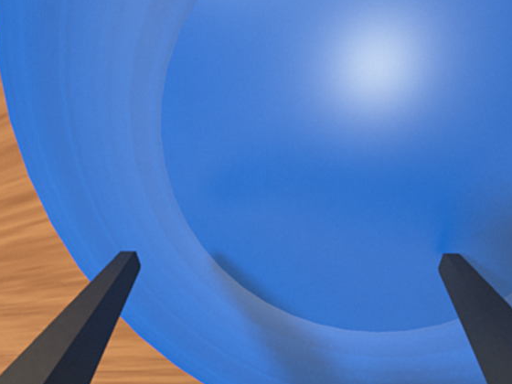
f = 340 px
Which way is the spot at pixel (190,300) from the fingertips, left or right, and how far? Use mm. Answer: Approximately 43 mm left.
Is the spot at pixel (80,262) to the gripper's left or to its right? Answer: Left for the spot at pixel (80,262).
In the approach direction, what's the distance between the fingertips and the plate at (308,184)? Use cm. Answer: Looks like 1.9 cm.
